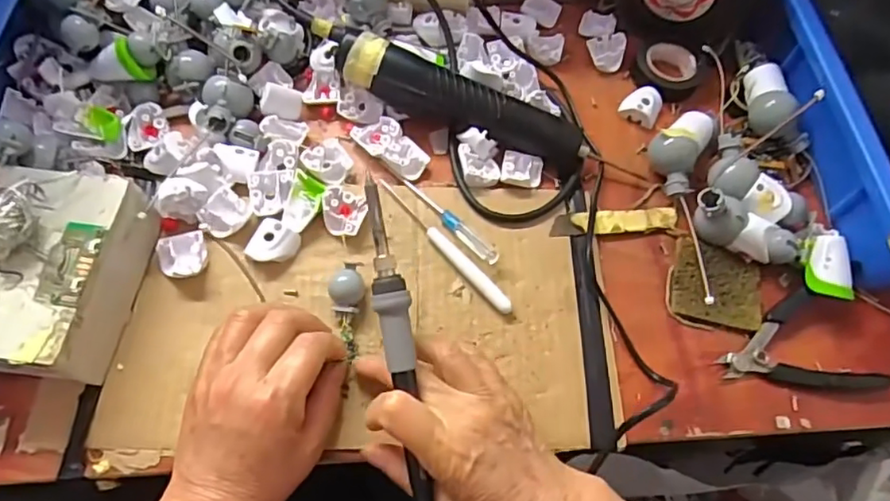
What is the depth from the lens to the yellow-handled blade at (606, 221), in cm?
44.5
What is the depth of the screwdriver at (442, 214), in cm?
43.0
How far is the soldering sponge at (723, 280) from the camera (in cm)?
42.3
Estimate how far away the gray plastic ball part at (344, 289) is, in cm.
39.8
